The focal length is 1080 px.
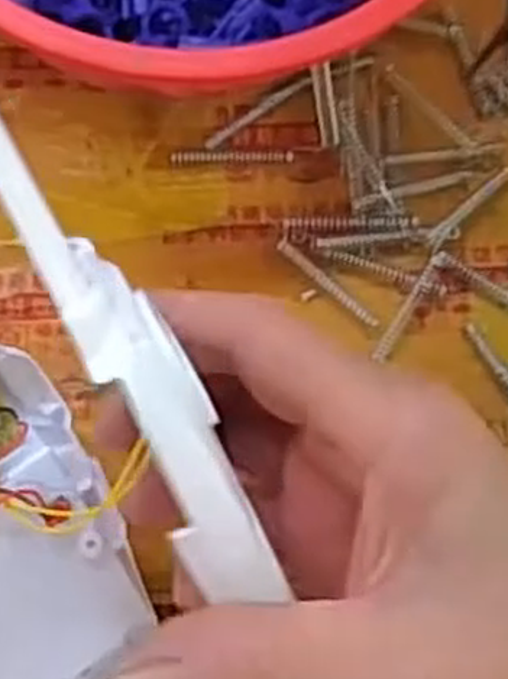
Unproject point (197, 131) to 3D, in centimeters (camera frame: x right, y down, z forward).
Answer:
(-1.9, -6.9, 35.1)

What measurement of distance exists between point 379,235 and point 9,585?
162mm

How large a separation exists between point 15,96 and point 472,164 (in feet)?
0.500

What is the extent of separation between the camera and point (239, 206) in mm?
349

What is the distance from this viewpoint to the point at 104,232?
341 mm

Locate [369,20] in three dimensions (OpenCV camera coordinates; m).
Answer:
(0.030, -0.084, 0.286)

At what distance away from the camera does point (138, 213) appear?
1.127ft

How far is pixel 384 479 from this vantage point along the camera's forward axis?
225 mm

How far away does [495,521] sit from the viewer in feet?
0.733

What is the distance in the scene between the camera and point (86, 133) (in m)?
0.346

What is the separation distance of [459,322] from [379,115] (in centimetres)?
7.2

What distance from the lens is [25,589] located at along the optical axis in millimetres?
272

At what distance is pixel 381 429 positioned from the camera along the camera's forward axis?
0.226 meters

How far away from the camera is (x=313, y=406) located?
23.3cm

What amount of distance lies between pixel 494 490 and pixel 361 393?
3.2cm

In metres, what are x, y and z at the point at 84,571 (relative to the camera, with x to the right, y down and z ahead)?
(-0.044, 0.059, 0.277)

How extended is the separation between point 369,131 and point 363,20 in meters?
0.074
